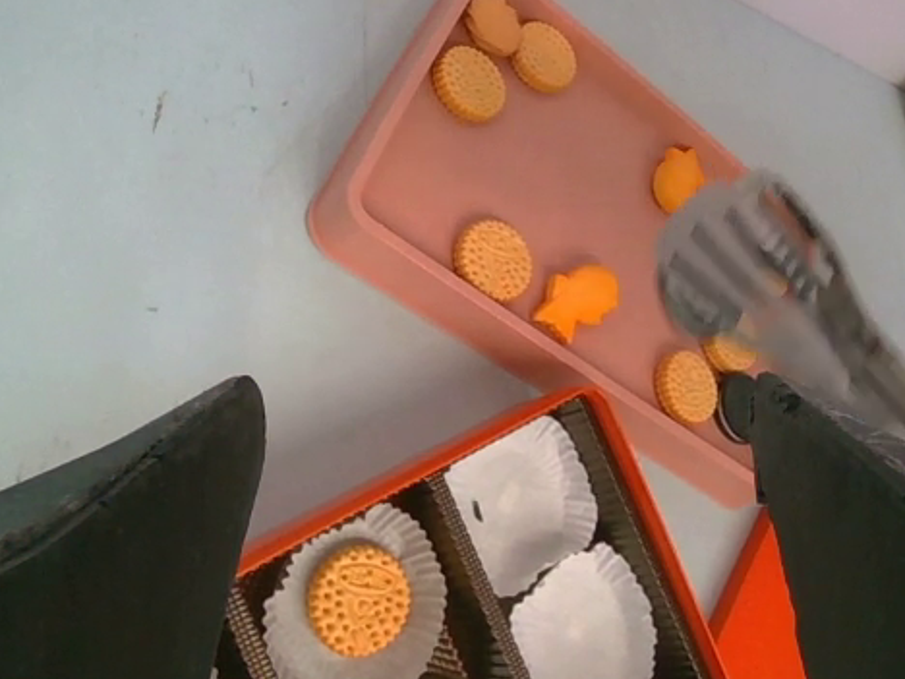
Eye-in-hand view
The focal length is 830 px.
> Trimming the image from the top edge downward, which of the cookie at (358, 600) or the white paper cup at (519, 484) stays visible longer? Answer in JSON.
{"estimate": "the cookie"}
> To swap the places of the white paper cup and the cookie, which way in the image must the cookie move, right or left? Answer in JSON.
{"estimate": "right"}
> Seen from the wrist camera, should the robot steer its gripper left or right to approach the cookie? Answer in JSON.
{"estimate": "left"}
> Sweeping your gaze down the frame from its upper edge, which would you notice first, the white paper cup or the cookie? Answer in JSON.
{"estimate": "the white paper cup"}
